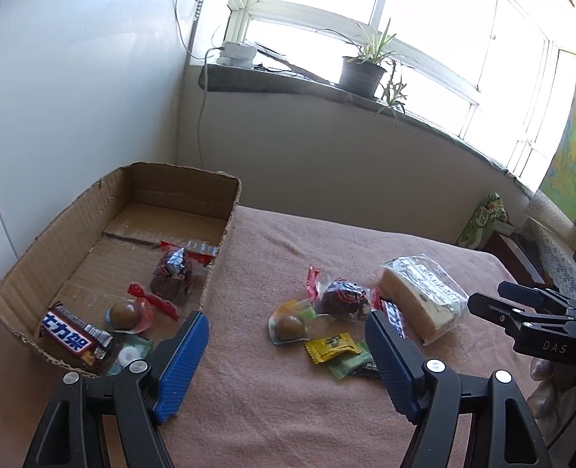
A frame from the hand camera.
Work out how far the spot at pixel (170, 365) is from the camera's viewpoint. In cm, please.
7.2
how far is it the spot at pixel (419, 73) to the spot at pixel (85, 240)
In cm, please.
175.3
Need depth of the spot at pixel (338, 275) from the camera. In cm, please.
29.8
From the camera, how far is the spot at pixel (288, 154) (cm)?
73.1
